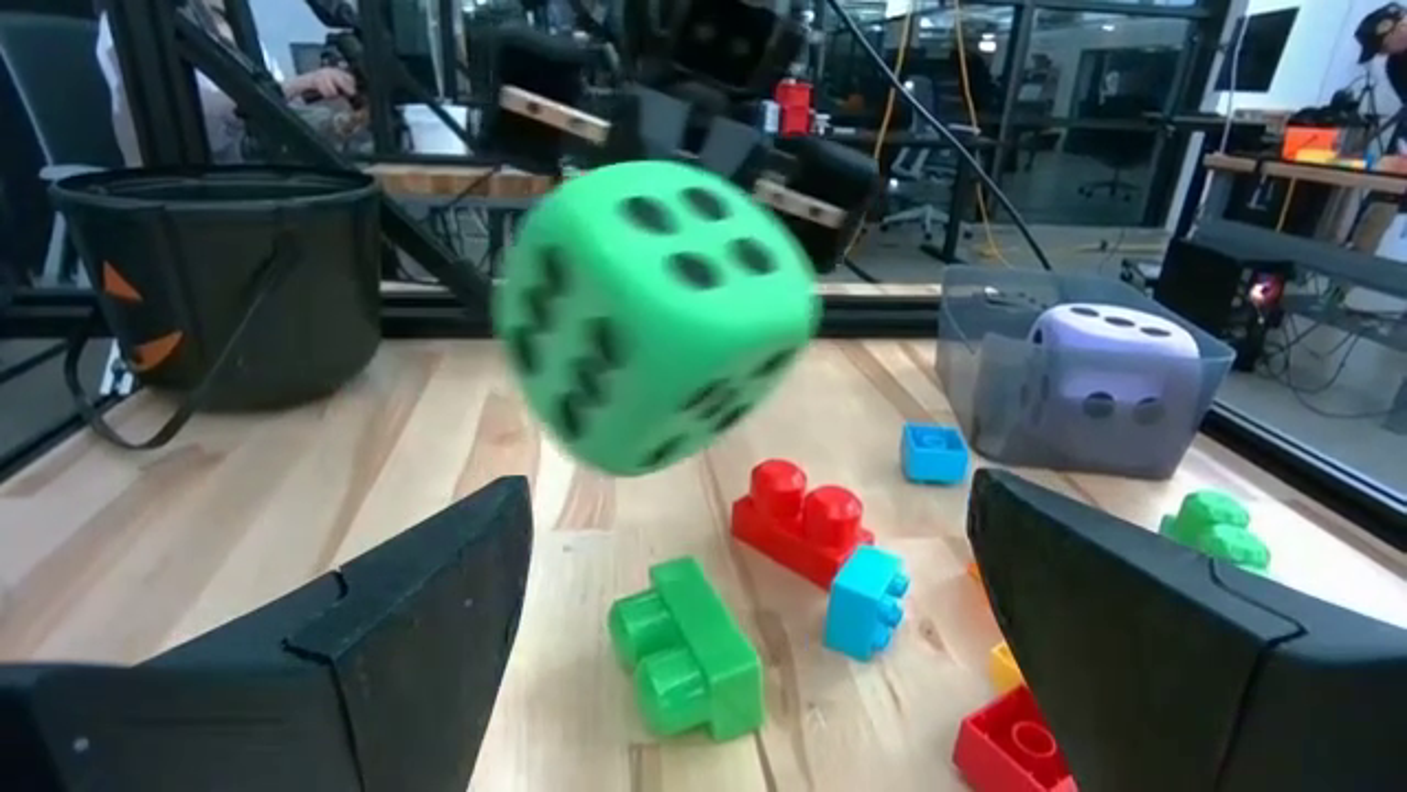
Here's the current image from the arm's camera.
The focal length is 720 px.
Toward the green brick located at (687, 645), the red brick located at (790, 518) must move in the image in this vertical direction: down.
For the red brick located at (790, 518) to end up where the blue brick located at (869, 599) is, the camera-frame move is 2.2 cm to the right, 1.9 cm down and 6.7 cm back.
